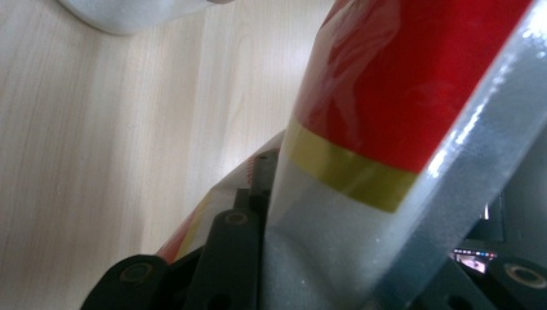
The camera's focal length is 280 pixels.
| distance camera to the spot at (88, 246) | 15.6 cm |
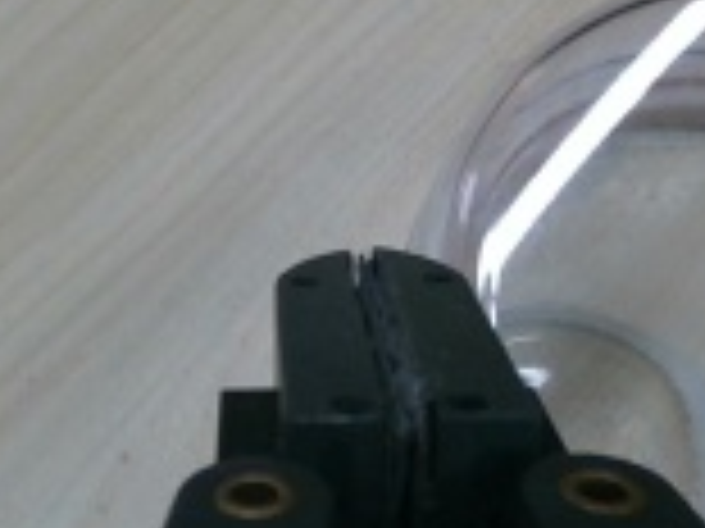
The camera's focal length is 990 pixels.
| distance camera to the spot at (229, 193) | 22.7 cm |
